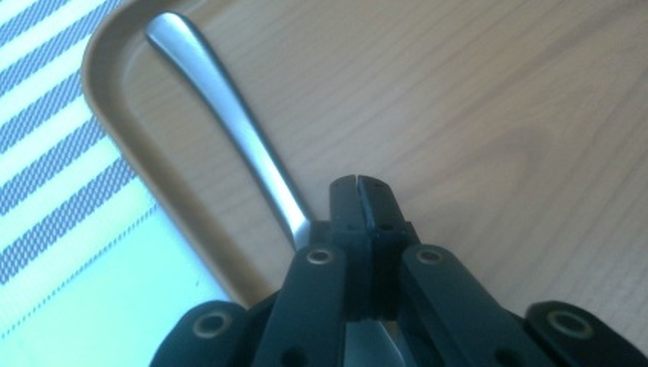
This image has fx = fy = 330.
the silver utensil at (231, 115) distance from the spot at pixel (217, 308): 8.2 centimetres
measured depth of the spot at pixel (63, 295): 11.5 centimetres
